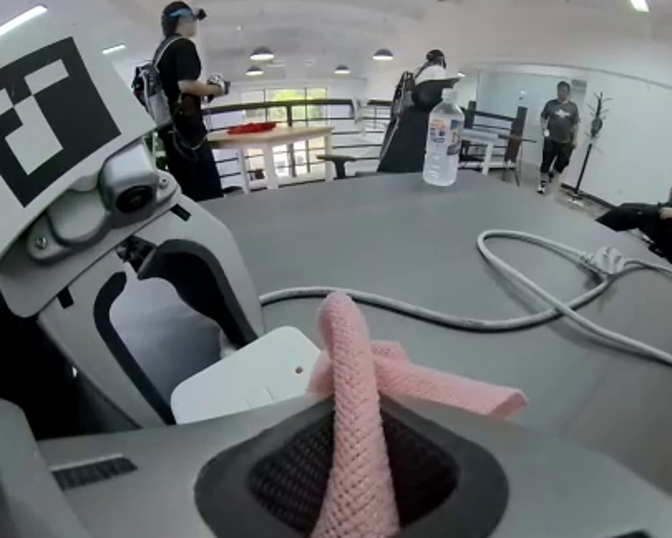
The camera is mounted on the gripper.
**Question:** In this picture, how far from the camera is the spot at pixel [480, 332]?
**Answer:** The camera is 18 centimetres from the spot at pixel [480, 332].

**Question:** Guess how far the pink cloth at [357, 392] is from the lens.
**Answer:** Its depth is about 9 centimetres.

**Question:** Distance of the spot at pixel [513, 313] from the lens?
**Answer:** I'd estimate 19 centimetres.

